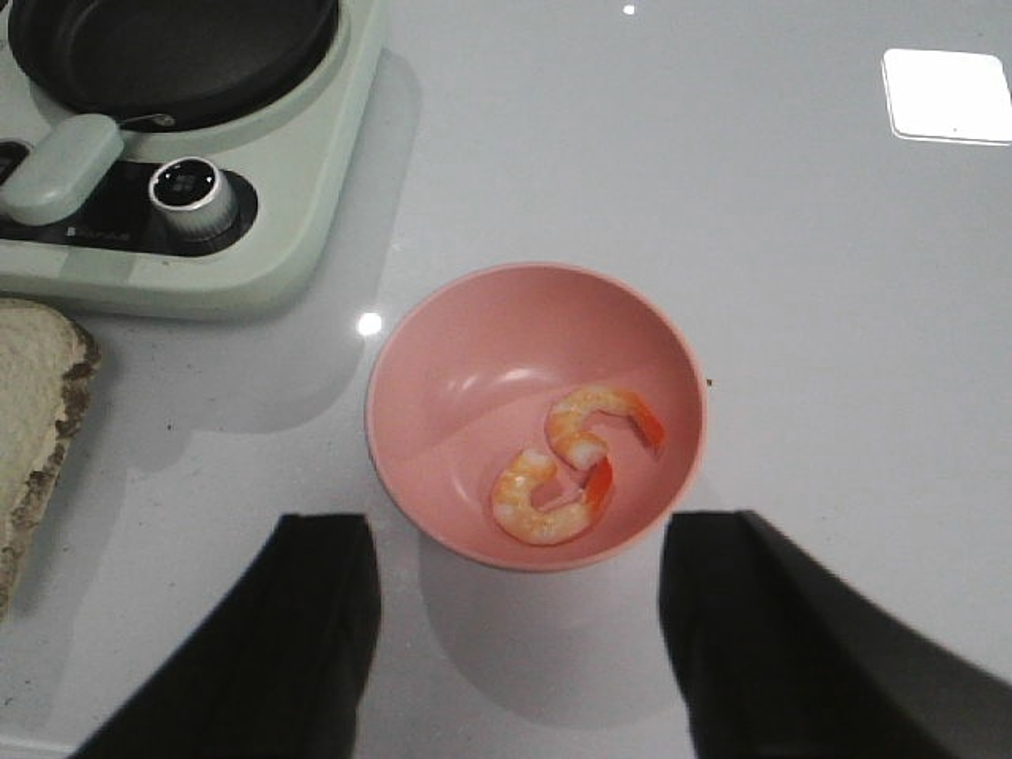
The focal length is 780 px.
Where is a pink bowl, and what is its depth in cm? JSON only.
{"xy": [468, 375], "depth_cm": 35.4}
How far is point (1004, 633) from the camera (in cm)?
31.6
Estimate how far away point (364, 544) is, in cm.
10.7
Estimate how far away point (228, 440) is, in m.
0.368
